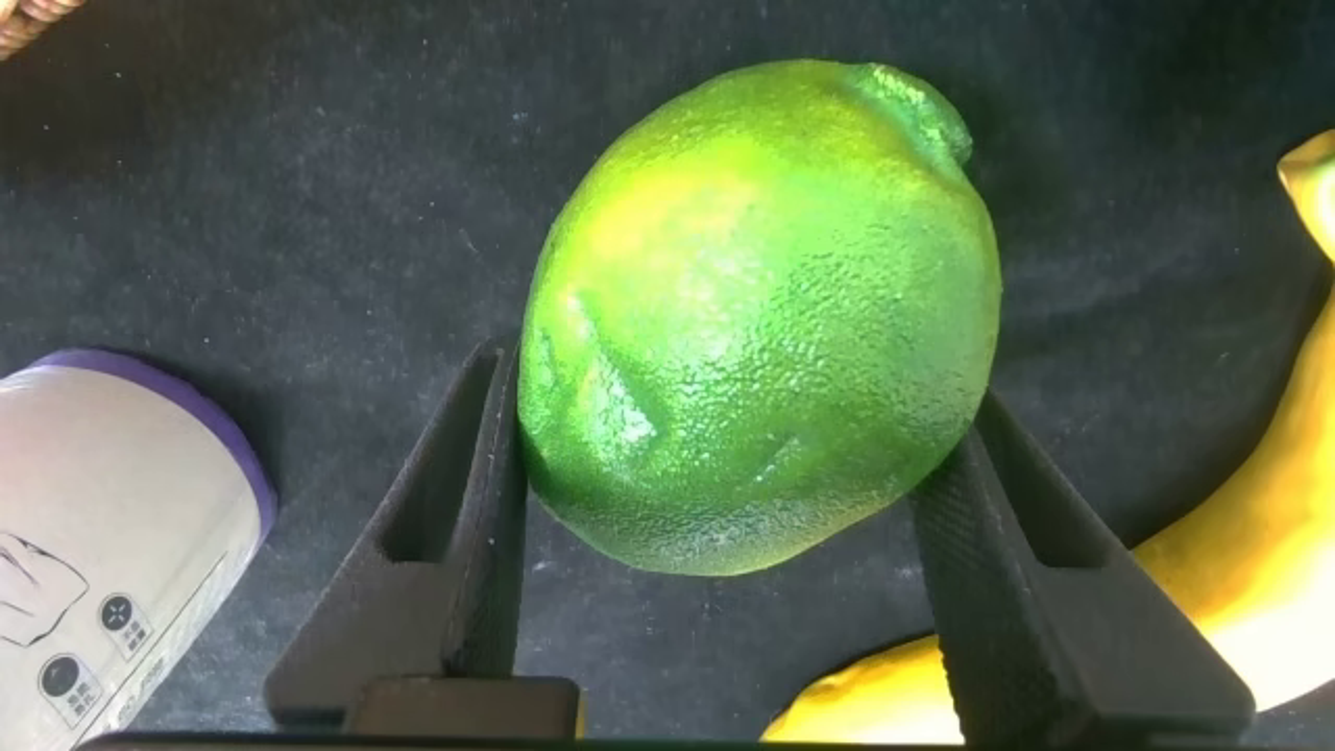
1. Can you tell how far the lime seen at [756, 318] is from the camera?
About 0.080 m
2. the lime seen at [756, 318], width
About 0.065 m
